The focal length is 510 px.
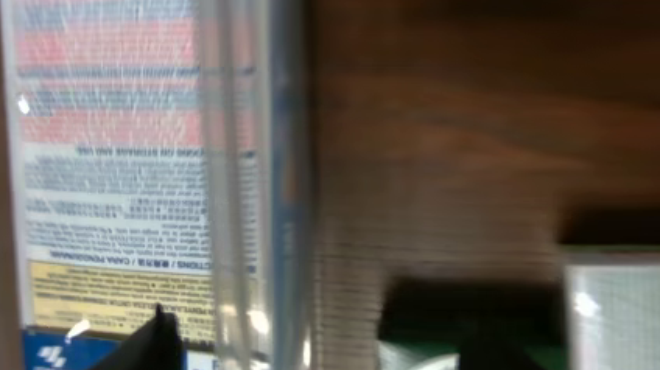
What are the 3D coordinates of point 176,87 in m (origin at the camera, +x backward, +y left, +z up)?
(-0.170, 0.052, 0.033)

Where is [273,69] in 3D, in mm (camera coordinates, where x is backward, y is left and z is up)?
(-165, 19, 38)

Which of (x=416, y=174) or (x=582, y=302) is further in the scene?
(x=416, y=174)

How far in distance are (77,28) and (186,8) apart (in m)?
0.044

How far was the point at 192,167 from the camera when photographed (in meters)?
0.173

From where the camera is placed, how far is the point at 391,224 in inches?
7.54

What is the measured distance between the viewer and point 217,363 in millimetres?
179

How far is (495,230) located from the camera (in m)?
0.184

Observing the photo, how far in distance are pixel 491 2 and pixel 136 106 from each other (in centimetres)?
12.8

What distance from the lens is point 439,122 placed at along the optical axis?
0.182 metres

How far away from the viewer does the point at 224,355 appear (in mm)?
178

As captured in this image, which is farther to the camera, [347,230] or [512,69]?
[347,230]

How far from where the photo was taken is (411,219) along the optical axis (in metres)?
0.190

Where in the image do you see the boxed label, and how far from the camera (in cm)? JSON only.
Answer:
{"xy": [106, 140], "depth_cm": 17.9}

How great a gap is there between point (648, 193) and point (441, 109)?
74 mm

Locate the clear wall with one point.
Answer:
(254,126)

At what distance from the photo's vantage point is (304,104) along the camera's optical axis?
0.189 metres

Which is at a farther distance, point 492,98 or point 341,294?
point 341,294

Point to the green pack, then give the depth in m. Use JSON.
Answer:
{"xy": [439, 358], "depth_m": 0.169}

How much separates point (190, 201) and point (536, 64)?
128 mm
